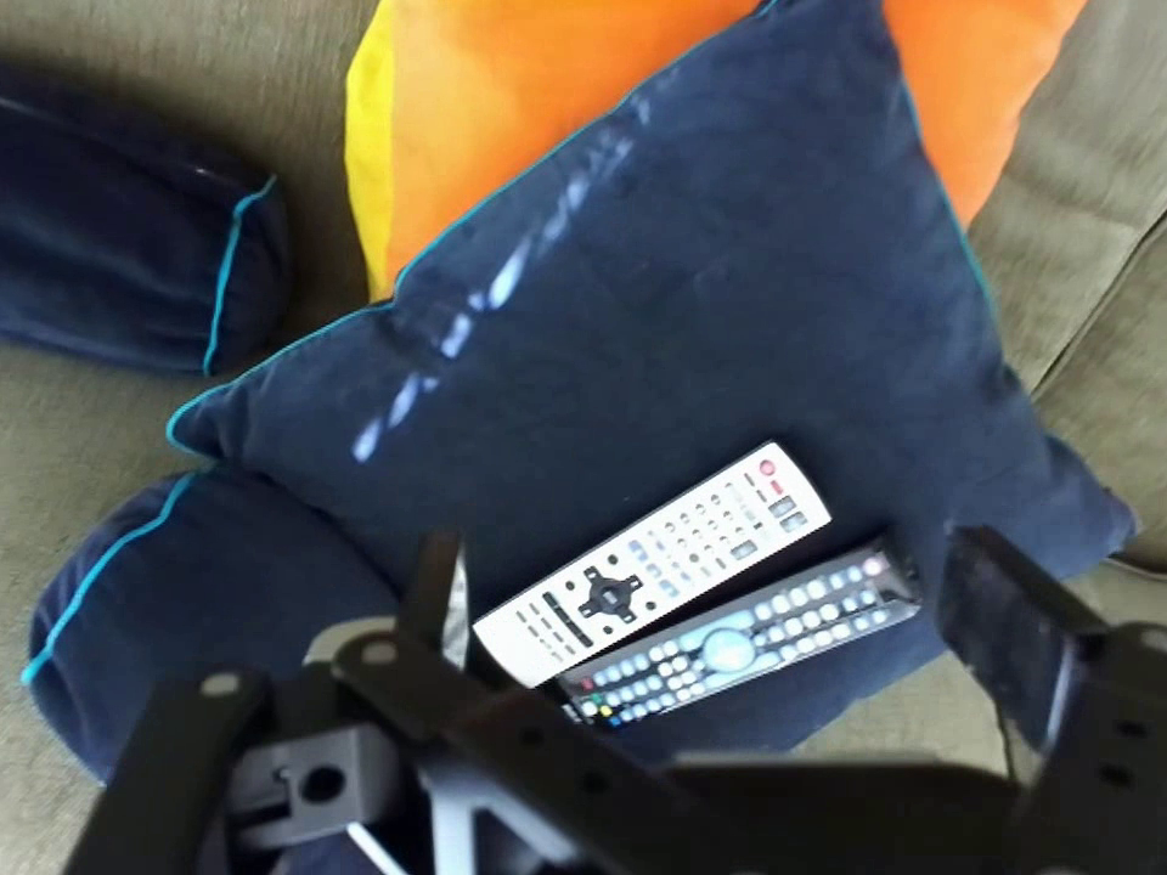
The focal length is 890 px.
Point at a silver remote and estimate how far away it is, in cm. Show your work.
Position in the image: (748, 512)
Edge pixels: (498, 662), (805, 478)
Span in the image = √((805 - 498)² + (662 - 478)²) = 358 px
True span ≈ 18.7 cm
Distance = focal length · true span / span in the image = 890 · 18.7 / 358 = 46.5 cm
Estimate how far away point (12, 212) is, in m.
0.556
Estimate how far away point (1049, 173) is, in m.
0.711
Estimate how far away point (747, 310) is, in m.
0.405
